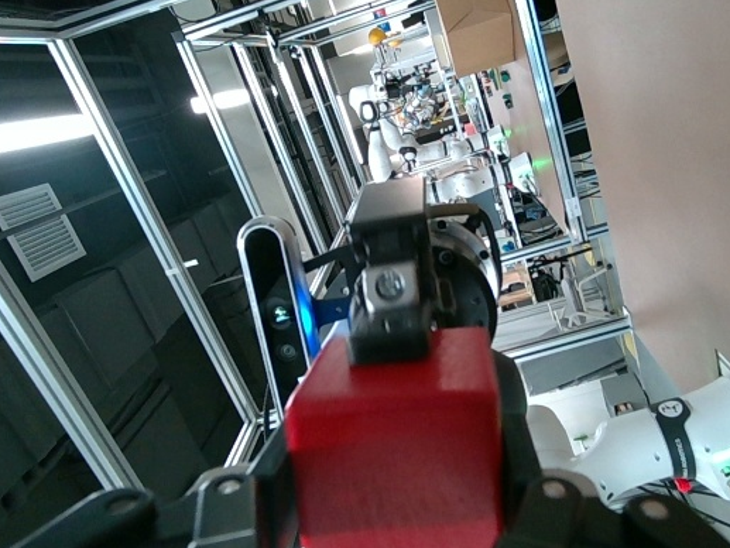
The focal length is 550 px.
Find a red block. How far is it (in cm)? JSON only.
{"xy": [393, 442], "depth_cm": 12.7}
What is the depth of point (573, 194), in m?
2.160
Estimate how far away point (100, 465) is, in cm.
102.7
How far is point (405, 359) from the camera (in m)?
0.145
